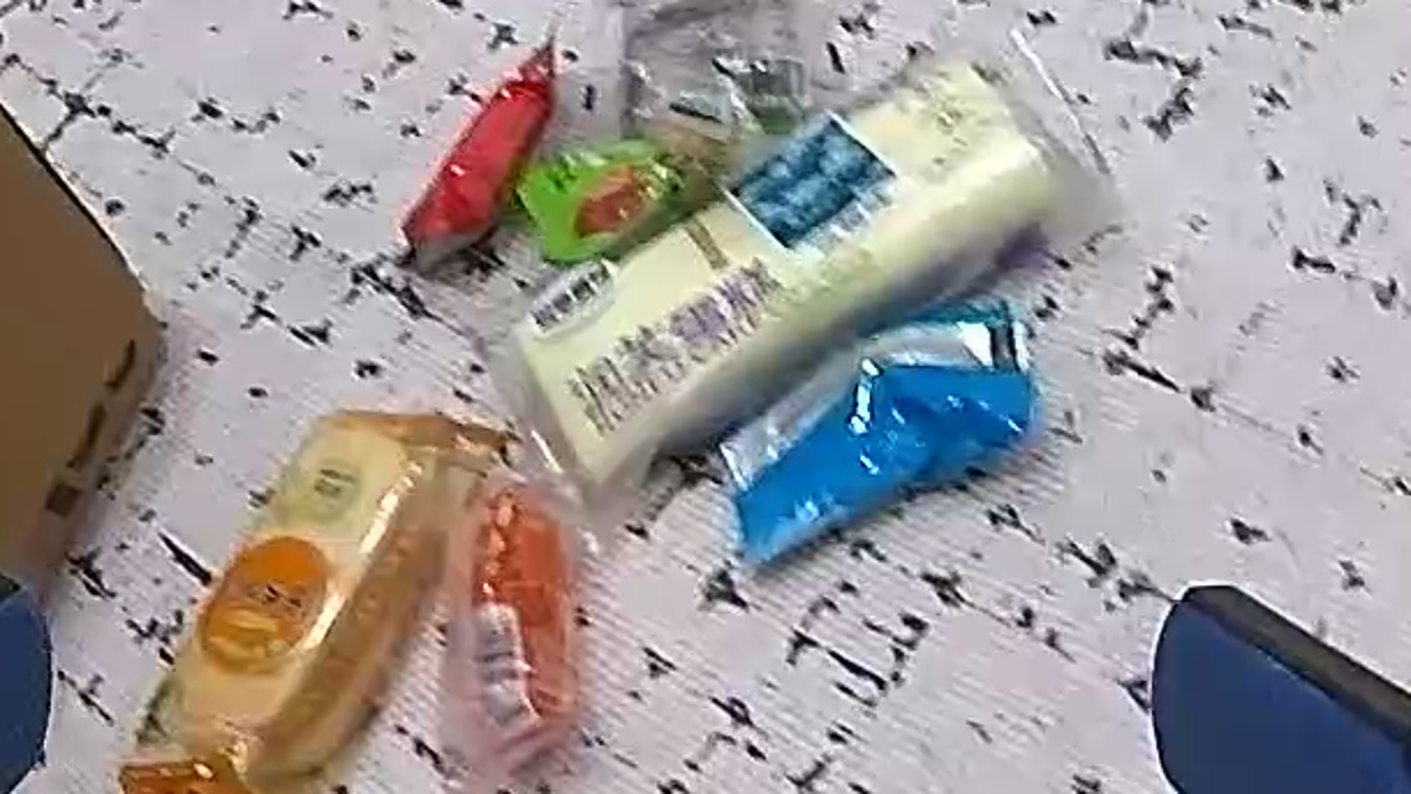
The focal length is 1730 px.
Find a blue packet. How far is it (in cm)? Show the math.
Location: (884, 427)
Edges: (730, 495), (1031, 358)
Size in the image = √((1031 - 730)² + (495 - 358)²) = 331 px
Physical size ≈ 6.2 cm
Distance = focal length × physical size / size in the image = 1730 × 6.2 / 331 = 32.4 cm
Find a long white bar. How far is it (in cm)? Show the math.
Location: (778, 274)
Edges: (524, 430), (1042, 116)
Size in the image = √((1042 - 524)² + (430 - 116)²) = 606 px
Physical size ≈ 12.0 cm
Distance = focal length × physical size / size in the image = 1730 × 12.0 / 606 = 34.3 cm
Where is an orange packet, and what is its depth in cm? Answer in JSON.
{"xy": [313, 614], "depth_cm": 31.4}
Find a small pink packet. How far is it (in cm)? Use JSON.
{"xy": [514, 621], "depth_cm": 30.0}
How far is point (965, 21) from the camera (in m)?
0.39
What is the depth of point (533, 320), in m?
0.34
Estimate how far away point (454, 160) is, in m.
0.39
